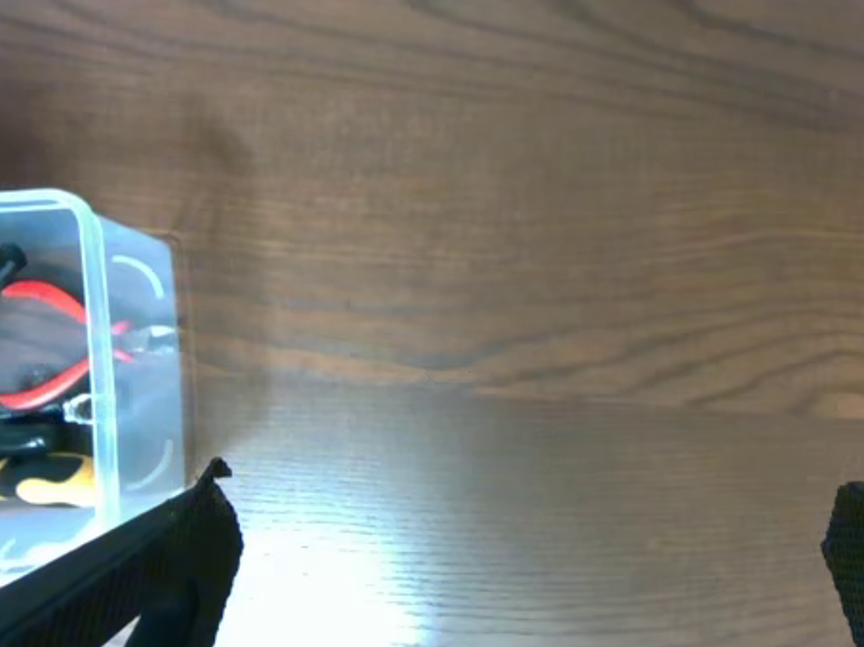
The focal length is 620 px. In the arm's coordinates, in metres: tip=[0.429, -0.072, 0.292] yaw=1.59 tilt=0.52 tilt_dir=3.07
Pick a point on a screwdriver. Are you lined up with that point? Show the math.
Screwdriver: pixel (44, 480)
Going straight down, the gripper lands at: (503, 402)
Error right in the image ≈ -0.263 m
Error up in the image ≈ -0.045 m
Image right, in the arm's axes = (cos(yaw), sin(yaw)) = (cos(1.59), sin(1.59)) = (-0.019, 1.000)
Image up, in the arm's axes = (-sin(yaw), cos(yaw)) = (-1.000, -0.019)
Move = error right × image right + error up × image up = -0.263 × (-0.019, 1.000) + (-0.045) × (-1.000, -0.019) = (0.050, -0.262) m
New position = tip + move = (0.429, -0.072) + (0.050, -0.262) = (0.479, -0.334) m
Distance to move = √(0.050² + (-0.262)²) = 0.267 m
Lined up (within 0.02 m)? 0.267 ≥ 0.02, so no
